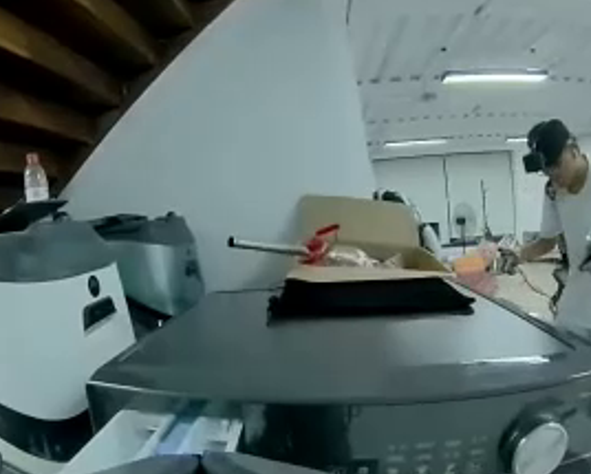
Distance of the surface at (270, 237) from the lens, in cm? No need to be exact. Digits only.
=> 175
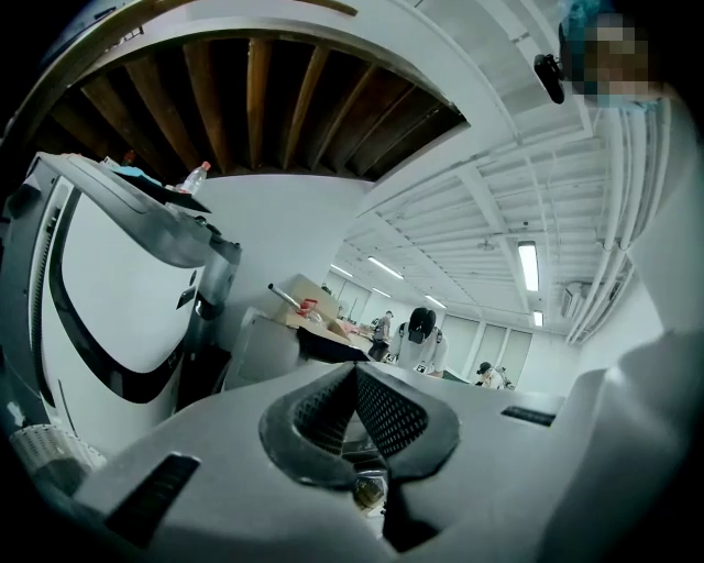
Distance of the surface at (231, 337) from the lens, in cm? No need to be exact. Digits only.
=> 135
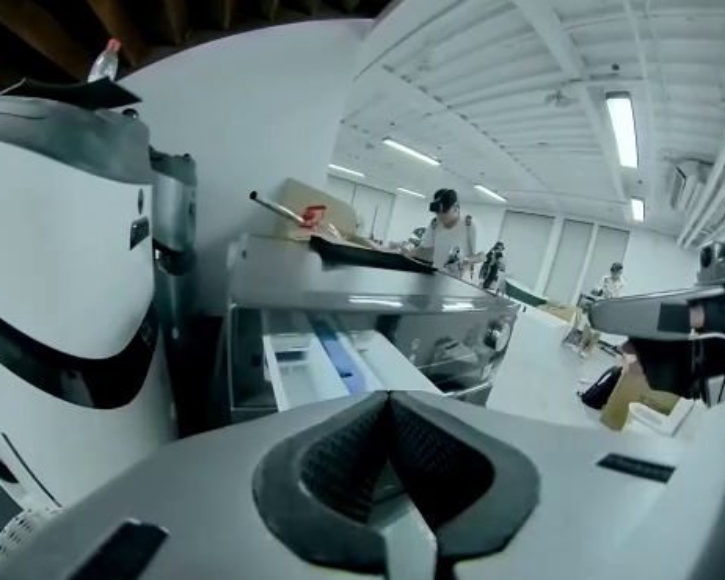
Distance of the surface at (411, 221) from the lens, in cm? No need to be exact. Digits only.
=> 552
